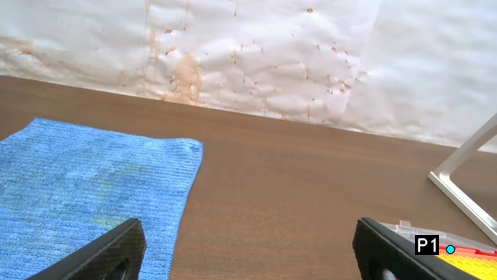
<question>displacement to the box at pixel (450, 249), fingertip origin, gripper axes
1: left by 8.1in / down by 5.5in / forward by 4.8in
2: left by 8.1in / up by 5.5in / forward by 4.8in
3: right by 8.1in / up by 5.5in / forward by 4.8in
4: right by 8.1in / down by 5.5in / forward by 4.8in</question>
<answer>4</answer>
